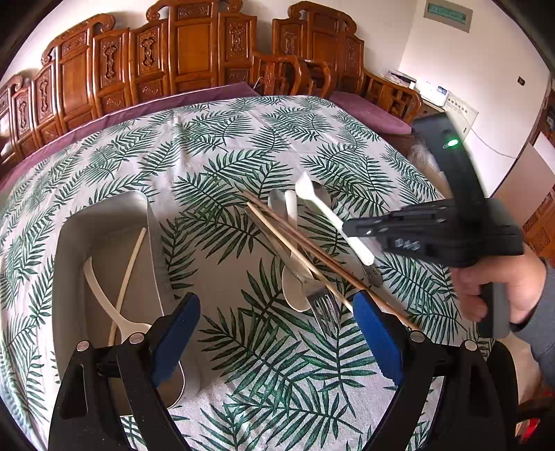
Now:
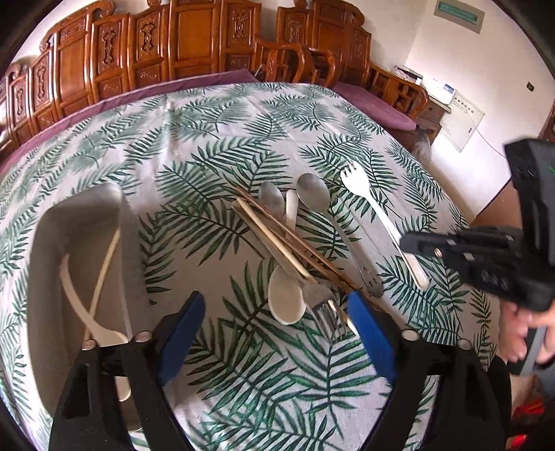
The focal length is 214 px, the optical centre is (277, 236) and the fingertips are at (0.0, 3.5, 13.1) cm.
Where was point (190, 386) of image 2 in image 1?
[213, 371]
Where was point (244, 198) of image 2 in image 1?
[255, 204]
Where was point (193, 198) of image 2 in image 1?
[209, 205]
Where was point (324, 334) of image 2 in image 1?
[331, 319]
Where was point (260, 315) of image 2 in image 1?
[275, 304]
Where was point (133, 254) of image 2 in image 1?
[157, 256]
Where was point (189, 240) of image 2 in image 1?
[208, 242]
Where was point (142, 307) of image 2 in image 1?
[167, 302]
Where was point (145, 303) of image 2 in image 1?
[170, 298]
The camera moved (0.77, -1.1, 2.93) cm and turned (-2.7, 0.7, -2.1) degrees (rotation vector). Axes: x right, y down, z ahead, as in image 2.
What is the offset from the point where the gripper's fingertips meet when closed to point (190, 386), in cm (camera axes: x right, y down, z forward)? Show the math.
Match in image 1: (213, 371)
Lens distortion: too large to triangulate
Estimated depth ~ 12.6 cm
Right of the camera ~ -6.8 cm
Down from the camera ~ 11.7 cm
From the fingertips = (right, down, depth) - fingertips = (-6.8, 11.7, 12.6) - (0.0, 3.5, 13.1) = (-6.8, 8.2, -0.5) cm
Between the fingers? no
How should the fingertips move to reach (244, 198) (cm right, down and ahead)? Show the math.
Match in image 1: (255, 204)
Lens distortion: small
Without the rotation = (255, 204) rotated by (2.7, -0.7, 2.1) degrees = (254, 193)
Parallax in x = 254 - 244 = 10 px
Pixels from centre = 254 - 277 = -23 px
Depth = (focal length * move right - pixels from centre * move ahead) / parallax = (214 * 0.77 - (-23) * 2.93) / 10 = (164.78 - (-67.39)) / 10 = 232.17 / 10 = 23.2 cm
Right of the camera = (x - centre x) * depth / focal length = (244 - 277) * 23.2 / 214 = -3.6 cm
Down from the camera = (y - centre y) * depth / focal length = (198 - 236) * 23.2 / 214 = -4.1 cm
From the fingertips = (right, down, depth) - fingertips = (-3.6, -4.1, 23.2) - (0.0, 3.5, 13.1) = (-3.6, -7.6, 10.1) cm
Between the fingers? no
